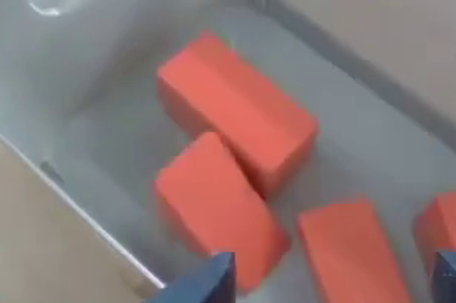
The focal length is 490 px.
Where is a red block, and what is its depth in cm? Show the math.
Pixel: (218, 215)
Opposite edges: (175, 159), (271, 267)
Apparent size = sqrt((271 - 175)^2 + (267 - 159)^2) = 144 px
Real size: about 5.2 cm
Distance from the camera = focal length * real size / apparent size = 490 * 5.2 / 144 = 17.7 cm
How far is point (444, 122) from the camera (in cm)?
21.5
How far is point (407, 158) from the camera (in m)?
0.216
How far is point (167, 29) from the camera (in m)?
0.220
